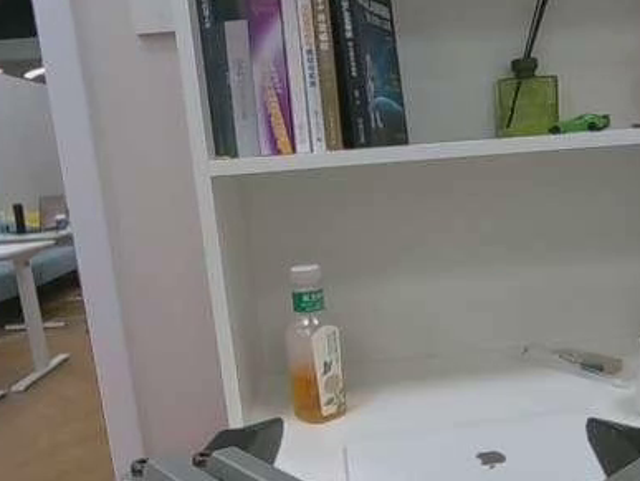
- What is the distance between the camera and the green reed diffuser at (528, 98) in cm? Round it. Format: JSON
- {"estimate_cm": 96}
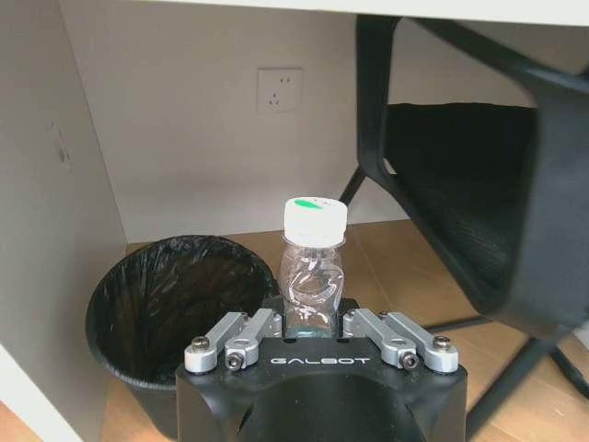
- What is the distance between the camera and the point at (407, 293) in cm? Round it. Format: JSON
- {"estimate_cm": 91}
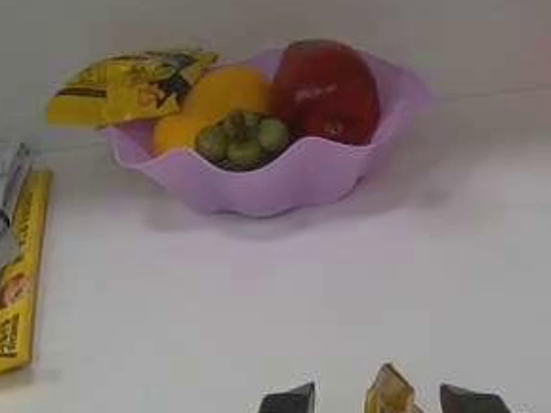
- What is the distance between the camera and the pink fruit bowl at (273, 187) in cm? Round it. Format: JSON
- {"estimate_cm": 43}
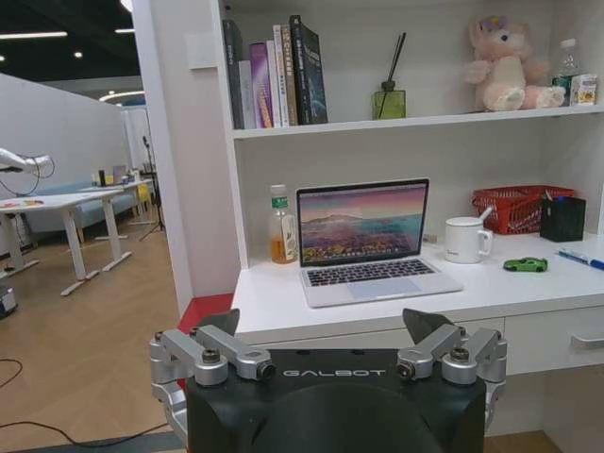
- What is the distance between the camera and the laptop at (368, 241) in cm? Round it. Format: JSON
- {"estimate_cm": 87}
